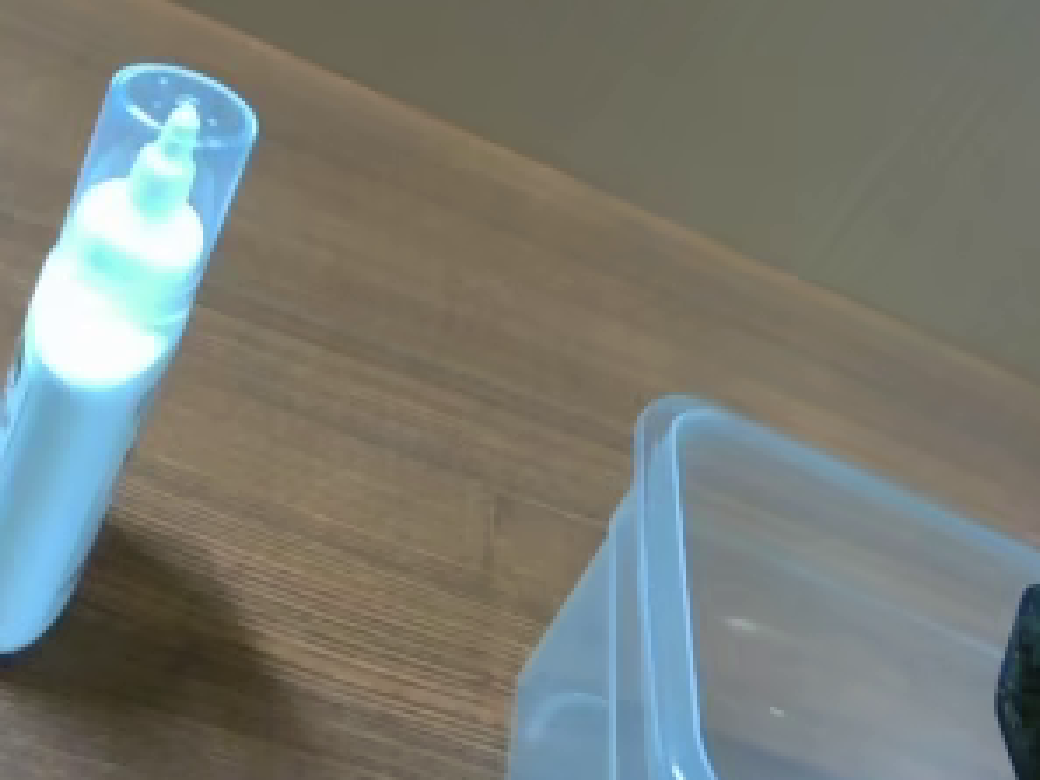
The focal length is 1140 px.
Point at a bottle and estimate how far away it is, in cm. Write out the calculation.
Pixel: (169, 145)
Endpoints: (23, 338), (157, 389)
Size in pixels = √((157 − 23)² + (389 − 338)²) = 143 px
True size ≈ 2.7 cm
Depth = focal length × true size / size in pixels = 1140 × 2.7 / 143 = 21.5 cm
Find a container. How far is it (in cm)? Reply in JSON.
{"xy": [754, 729], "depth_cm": 33.2}
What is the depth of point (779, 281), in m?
0.64
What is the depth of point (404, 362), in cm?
42.4
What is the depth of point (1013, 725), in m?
0.09
